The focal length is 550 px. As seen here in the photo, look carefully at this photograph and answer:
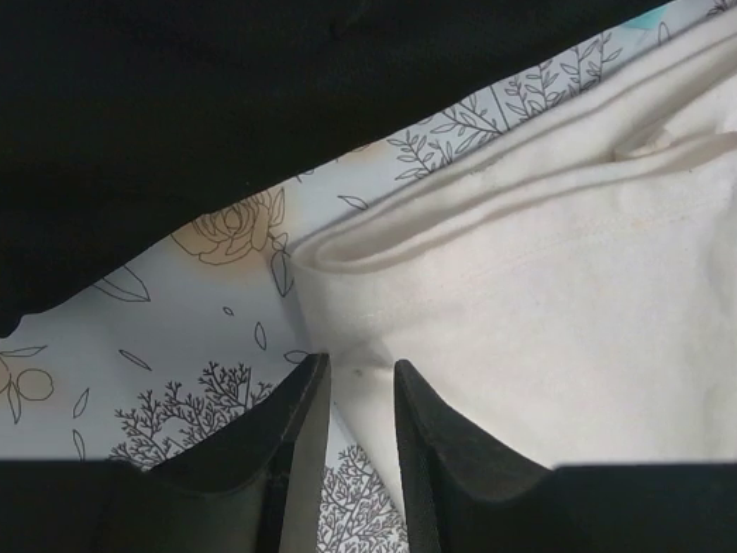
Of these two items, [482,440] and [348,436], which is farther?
[348,436]

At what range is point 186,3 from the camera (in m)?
0.101

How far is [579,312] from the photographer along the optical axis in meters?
0.176

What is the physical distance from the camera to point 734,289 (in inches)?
7.23

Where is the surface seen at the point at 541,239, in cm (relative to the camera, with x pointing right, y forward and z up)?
(5.1, 16.4, 1.1)

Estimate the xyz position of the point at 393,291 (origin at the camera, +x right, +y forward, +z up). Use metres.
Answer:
(0.007, 0.152, -0.004)

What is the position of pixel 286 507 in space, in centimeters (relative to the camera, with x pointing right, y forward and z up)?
(-1.0, 6.7, -2.9)

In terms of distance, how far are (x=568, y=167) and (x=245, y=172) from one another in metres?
0.099

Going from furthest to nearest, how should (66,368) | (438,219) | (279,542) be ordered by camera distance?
(438,219), (66,368), (279,542)

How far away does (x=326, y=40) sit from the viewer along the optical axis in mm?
109

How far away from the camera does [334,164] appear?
144mm

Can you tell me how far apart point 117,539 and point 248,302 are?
115 mm

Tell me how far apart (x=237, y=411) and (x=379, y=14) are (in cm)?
10.3

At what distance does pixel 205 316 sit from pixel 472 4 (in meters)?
0.095

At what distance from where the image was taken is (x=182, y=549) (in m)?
0.039

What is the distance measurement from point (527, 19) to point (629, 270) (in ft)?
0.290

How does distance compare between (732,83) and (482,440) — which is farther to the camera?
(732,83)

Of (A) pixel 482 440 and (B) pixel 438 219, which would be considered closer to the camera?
(A) pixel 482 440

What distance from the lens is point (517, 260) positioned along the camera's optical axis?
16.3 cm

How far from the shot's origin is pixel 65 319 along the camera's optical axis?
0.129m

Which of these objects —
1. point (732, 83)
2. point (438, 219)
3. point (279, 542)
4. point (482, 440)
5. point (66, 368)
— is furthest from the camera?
point (732, 83)

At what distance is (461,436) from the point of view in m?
0.089

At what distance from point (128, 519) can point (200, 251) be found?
0.111 m
